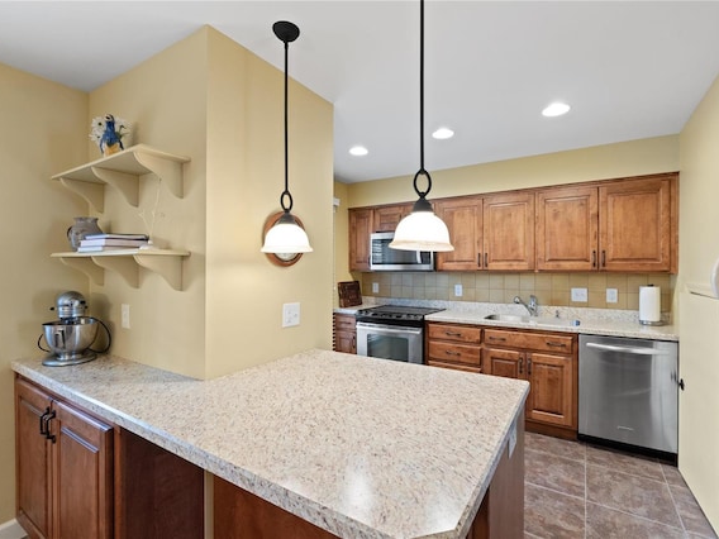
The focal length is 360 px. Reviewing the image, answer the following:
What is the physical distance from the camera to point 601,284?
3105 mm

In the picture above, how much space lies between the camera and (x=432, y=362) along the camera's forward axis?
3.34 metres

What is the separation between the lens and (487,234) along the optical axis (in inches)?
134

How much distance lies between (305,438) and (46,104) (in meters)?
2.26

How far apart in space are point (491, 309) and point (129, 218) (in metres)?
3.13

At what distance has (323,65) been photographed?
5.95 ft

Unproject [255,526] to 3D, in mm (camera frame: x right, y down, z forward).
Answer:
(-349, 867, 1237)

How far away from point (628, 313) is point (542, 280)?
28.6 inches

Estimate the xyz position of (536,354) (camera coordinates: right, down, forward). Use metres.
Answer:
(1.43, 0.69, 2.86)

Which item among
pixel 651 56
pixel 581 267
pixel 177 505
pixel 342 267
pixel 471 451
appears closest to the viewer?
pixel 471 451

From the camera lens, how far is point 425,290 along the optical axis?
405 cm

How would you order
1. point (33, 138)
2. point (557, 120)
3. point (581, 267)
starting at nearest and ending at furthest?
point (33, 138), point (557, 120), point (581, 267)

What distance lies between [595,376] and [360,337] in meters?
2.06

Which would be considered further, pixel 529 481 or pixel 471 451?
pixel 529 481

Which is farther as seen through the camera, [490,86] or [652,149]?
[652,149]

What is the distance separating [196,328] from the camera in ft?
5.06

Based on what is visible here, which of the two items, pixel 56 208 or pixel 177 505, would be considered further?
pixel 56 208

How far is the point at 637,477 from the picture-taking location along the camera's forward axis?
2267mm

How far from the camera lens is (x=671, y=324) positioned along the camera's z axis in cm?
277

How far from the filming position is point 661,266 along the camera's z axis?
105 inches

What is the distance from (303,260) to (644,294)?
8.80 feet

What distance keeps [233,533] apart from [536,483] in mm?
1894

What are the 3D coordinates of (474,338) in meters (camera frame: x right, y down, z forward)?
(1.01, 0.61, 3.14)
